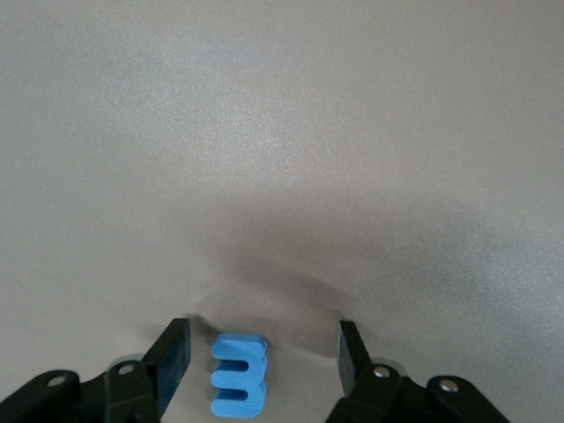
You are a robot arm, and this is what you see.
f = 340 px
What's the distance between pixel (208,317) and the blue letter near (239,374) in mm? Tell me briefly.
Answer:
The blue letter near (239,374) lies at a distance from pixel (208,317) of about 29 millimetres.
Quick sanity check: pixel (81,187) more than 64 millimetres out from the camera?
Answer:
yes
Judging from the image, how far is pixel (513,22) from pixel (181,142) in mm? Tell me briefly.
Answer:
The estimated distance from pixel (181,142) to pixel (513,22) is 149 millimetres.
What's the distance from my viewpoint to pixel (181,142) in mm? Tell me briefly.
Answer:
From where the picture was taken, pixel (181,142) is about 153 millimetres away.
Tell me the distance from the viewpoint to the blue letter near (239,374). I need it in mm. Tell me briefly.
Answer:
The distance between the lens and the blue letter near (239,374) is 153 millimetres.
